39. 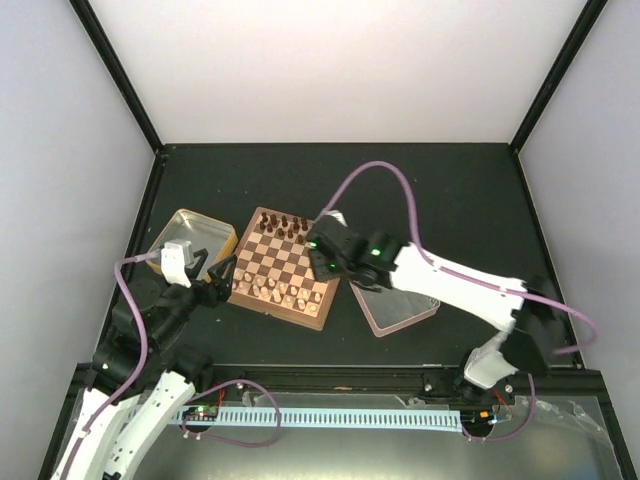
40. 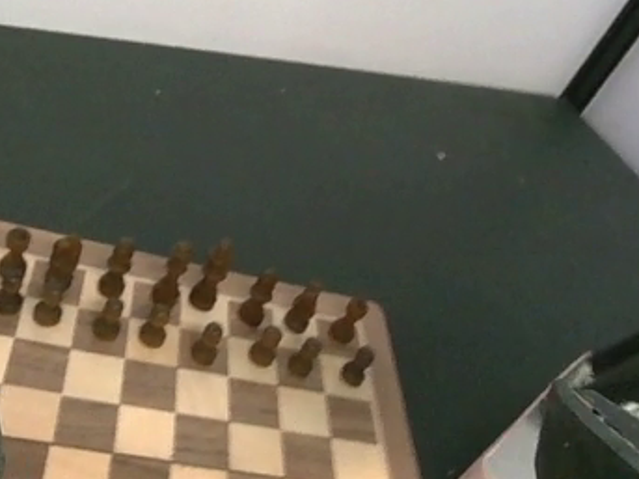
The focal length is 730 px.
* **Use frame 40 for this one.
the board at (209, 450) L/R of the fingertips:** left
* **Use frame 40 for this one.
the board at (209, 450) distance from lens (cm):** 39
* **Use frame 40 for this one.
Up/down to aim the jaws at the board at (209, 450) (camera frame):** down
